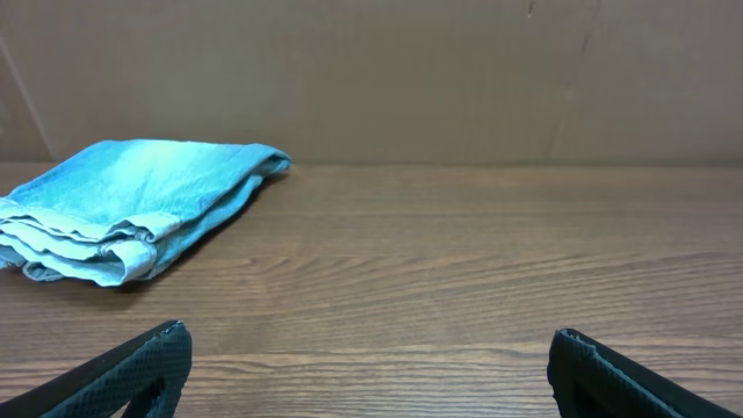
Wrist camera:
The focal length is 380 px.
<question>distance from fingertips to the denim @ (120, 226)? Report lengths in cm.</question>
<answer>I'd put it at 32.3cm.</answer>
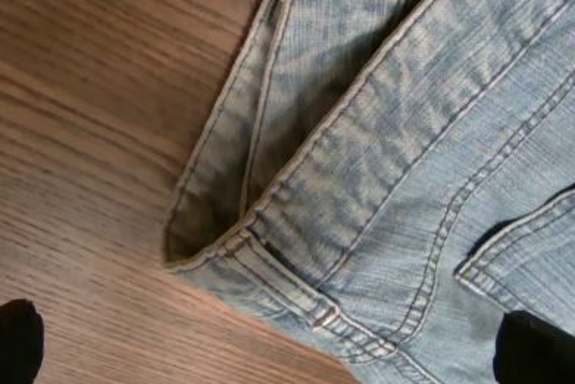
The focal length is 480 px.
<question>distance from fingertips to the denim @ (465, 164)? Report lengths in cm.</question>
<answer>I'd put it at 13.8cm.</answer>
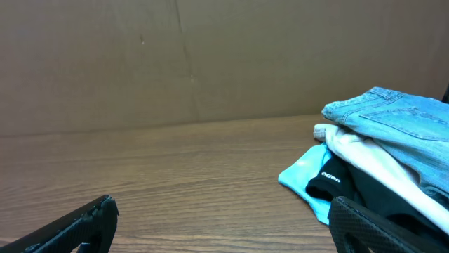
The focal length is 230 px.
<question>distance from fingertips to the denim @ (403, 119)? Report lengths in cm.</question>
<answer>I'd put it at 43.2cm.</answer>
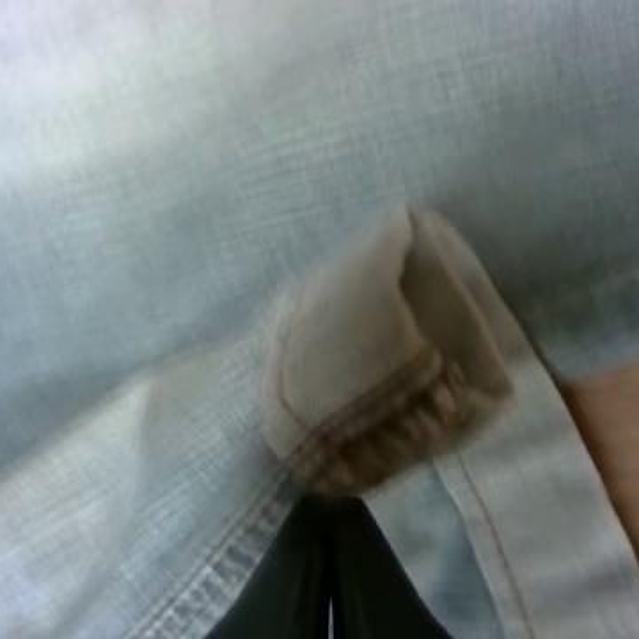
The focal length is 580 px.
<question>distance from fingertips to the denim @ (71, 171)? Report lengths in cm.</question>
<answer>I'd put it at 12.9cm.</answer>
